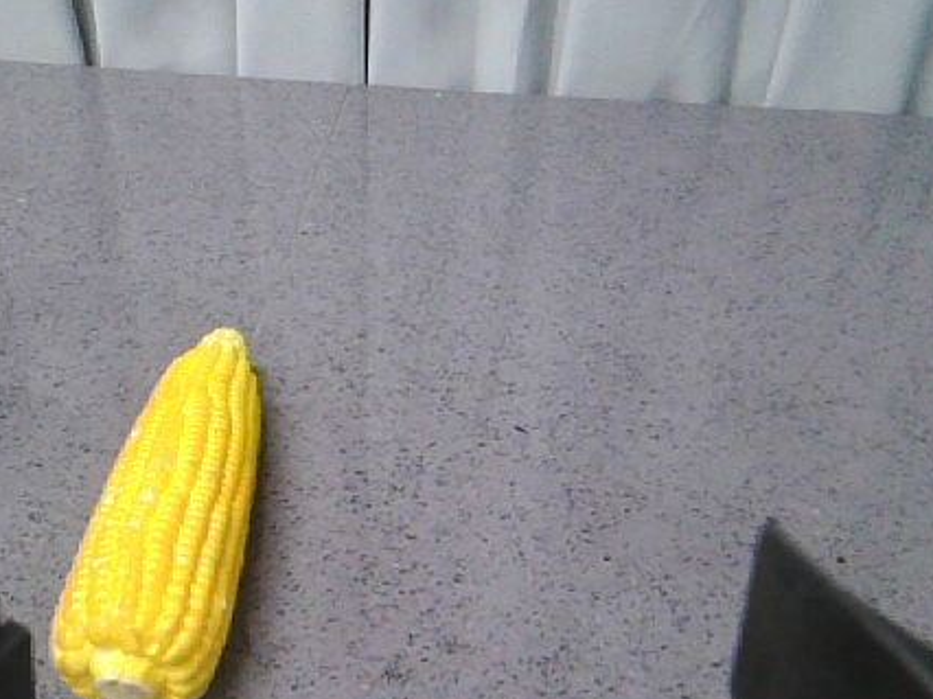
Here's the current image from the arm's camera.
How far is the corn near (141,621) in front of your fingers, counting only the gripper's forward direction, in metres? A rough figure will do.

0.16

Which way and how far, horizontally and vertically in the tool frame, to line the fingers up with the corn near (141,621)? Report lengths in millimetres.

left by 65 and down by 106

